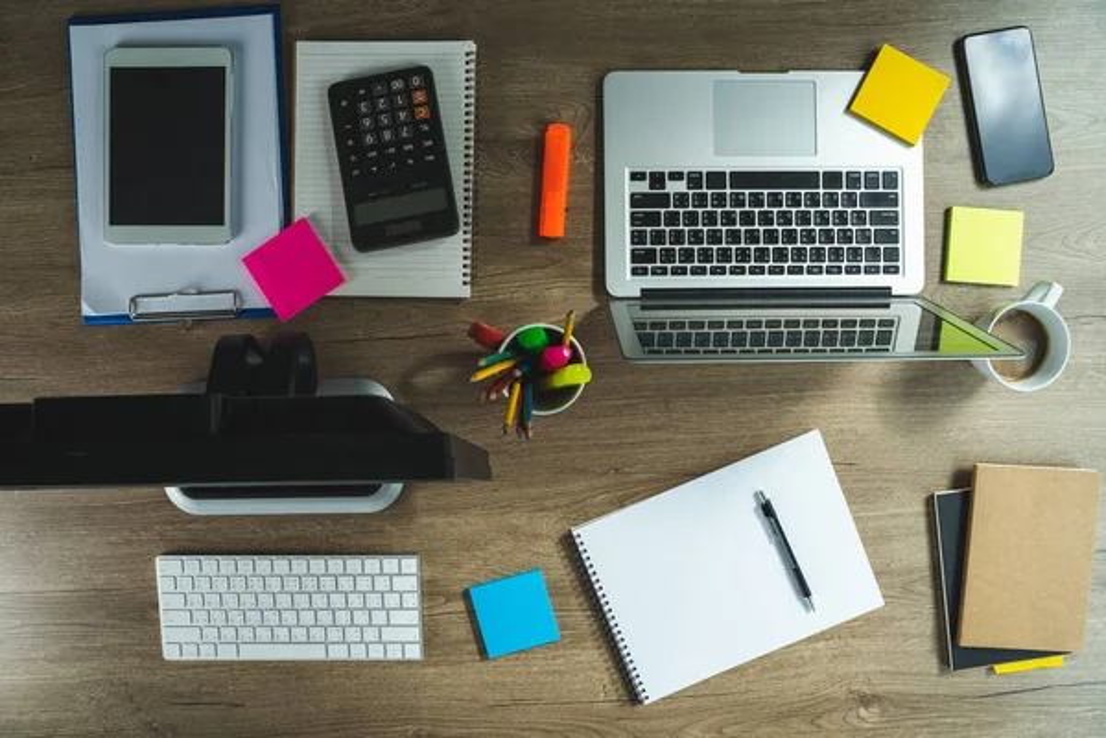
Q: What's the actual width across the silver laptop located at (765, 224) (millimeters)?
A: ~333 millimeters
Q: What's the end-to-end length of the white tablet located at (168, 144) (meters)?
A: ~0.200 meters
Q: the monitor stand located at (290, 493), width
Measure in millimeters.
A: ~229 millimeters
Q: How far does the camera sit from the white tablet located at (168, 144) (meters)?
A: ~1.259 meters
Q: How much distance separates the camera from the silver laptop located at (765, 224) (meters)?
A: ~1.247 meters
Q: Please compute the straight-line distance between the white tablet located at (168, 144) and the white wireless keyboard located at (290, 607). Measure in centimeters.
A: ~49.1 centimeters
